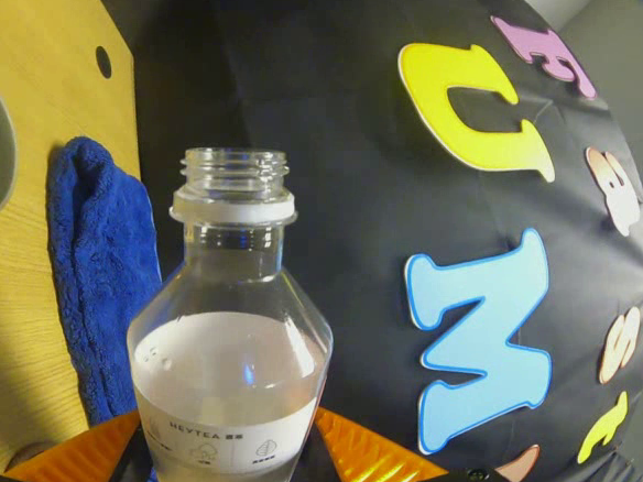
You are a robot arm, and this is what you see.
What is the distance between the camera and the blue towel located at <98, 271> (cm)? About 22.8 cm
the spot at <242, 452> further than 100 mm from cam No
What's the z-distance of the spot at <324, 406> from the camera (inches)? About 16.6 in
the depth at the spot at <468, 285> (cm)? About 47.3 cm
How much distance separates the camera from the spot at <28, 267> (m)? About 0.186 m
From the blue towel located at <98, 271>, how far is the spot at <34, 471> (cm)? About 20.8 cm
